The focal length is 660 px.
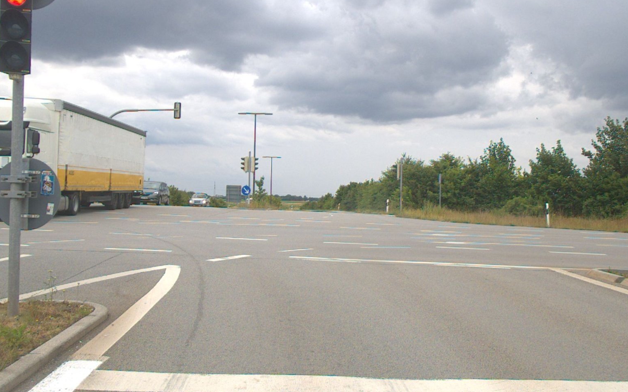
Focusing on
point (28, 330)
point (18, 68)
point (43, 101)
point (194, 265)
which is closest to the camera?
point (28, 330)

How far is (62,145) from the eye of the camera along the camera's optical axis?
23.8 meters

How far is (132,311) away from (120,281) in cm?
247

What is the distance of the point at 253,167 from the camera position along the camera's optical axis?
4369cm

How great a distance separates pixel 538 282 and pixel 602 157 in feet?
118

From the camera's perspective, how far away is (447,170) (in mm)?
49923

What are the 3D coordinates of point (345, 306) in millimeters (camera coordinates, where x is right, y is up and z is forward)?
(410, -1366, 8568)

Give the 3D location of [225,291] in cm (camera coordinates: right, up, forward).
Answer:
(-126, -130, 941)

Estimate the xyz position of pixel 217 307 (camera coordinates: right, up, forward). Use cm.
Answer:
(-119, -132, 817)

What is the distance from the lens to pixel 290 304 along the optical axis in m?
8.58

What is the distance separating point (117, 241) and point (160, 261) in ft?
13.3

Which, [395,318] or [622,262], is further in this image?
[622,262]

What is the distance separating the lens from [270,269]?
39.0 ft

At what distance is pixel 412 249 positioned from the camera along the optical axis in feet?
54.9

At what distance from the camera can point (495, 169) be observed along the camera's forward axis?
4614 centimetres

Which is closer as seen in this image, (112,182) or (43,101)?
(43,101)

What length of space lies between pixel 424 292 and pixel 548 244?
11122mm

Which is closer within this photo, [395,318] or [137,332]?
[137,332]

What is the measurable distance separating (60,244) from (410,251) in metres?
8.19

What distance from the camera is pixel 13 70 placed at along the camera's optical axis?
21.2 ft

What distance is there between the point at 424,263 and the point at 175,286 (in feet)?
19.1

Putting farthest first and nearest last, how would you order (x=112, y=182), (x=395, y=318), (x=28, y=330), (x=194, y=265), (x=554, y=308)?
(x=112, y=182) → (x=194, y=265) → (x=554, y=308) → (x=395, y=318) → (x=28, y=330)

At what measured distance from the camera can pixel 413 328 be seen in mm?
7451
